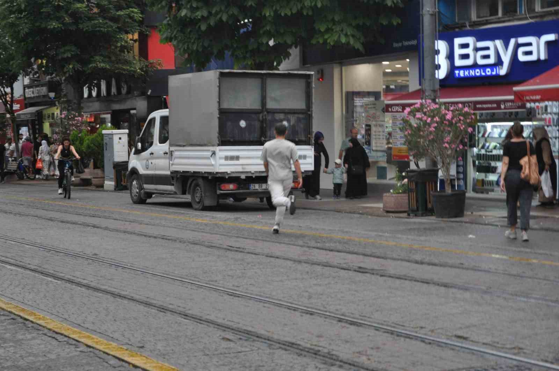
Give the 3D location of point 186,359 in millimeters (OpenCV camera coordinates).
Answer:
(-634, 1178, 6004)

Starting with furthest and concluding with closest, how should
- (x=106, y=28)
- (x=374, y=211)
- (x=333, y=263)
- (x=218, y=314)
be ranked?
(x=106, y=28) > (x=374, y=211) > (x=333, y=263) > (x=218, y=314)

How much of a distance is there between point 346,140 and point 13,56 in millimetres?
21451

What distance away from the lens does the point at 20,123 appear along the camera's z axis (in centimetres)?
5469

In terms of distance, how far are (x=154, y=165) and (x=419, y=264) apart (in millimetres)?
11746

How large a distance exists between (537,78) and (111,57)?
22875 millimetres

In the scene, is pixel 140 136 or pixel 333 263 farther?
pixel 140 136

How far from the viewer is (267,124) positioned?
19250mm

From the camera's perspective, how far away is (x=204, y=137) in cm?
1895

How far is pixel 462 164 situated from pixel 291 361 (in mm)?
15912

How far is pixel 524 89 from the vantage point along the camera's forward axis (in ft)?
56.6

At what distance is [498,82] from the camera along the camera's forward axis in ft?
67.2

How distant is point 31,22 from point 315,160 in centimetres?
1664

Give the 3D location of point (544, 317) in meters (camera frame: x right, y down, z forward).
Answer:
(2.16, 1.07, 7.23)

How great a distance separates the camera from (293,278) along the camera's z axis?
9555 mm

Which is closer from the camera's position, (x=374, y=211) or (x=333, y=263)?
(x=333, y=263)

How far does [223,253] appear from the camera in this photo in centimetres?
1189

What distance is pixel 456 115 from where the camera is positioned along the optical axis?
1652 centimetres

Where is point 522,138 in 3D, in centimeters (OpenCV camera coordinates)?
(351, -68, 1277)

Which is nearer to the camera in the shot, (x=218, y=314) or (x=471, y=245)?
(x=218, y=314)

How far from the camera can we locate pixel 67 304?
8.20 m

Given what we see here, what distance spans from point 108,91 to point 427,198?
28.4m

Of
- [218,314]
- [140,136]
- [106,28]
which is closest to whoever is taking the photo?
[218,314]
